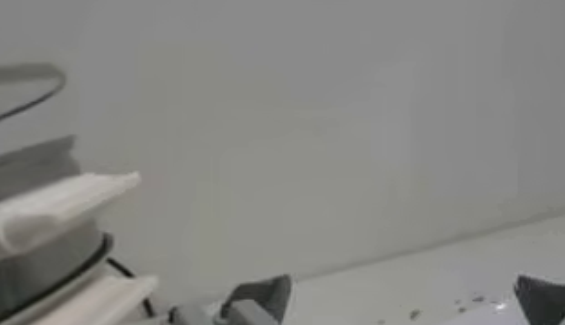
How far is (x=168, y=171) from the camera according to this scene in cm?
67.3

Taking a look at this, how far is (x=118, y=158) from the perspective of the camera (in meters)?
0.68

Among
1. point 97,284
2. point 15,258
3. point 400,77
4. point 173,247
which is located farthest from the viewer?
point 173,247

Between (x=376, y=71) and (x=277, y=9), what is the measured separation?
0.397 feet

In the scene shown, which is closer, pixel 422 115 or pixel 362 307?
pixel 362 307

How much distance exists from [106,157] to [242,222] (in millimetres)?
164

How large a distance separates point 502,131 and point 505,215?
0.301 feet

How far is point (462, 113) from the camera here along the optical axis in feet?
1.97

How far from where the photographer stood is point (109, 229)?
69.6cm

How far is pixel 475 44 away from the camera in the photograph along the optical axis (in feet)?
1.92

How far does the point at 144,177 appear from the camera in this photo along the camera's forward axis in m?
0.68

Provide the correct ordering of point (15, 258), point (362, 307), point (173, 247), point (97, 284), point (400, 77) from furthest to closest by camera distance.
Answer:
point (173, 247) → point (400, 77) → point (362, 307) → point (97, 284) → point (15, 258)

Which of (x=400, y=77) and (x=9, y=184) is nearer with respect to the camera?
(x=9, y=184)

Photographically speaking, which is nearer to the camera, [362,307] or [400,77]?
[362,307]

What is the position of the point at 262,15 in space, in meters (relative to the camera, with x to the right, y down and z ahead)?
(-0.018, -0.152, 0.623)

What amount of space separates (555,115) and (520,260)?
0.16 m

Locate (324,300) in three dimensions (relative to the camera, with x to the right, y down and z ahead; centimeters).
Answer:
(4.3, 13.5, 58.9)

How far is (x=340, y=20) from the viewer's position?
0.61 meters

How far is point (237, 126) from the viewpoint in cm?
64.9

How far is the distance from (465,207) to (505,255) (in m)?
0.08

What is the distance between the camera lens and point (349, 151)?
631mm

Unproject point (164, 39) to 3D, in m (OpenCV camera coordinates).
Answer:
(-0.121, -0.130, 0.649)

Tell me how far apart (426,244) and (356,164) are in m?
0.12
